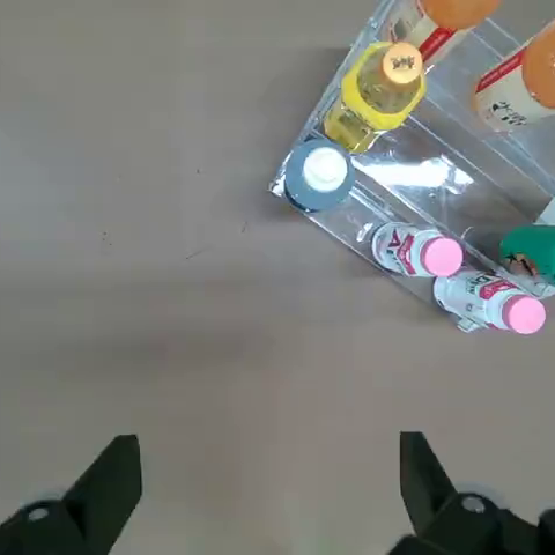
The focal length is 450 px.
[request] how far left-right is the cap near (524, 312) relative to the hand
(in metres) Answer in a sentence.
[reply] Compared with the fingertips, the cap near (524, 312) sits off to the side by 0.238m to the right.
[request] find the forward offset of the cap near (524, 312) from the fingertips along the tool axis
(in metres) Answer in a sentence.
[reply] The forward distance from the fingertips along the gripper's pointing direction to the cap near (524, 312) is 0.301m.
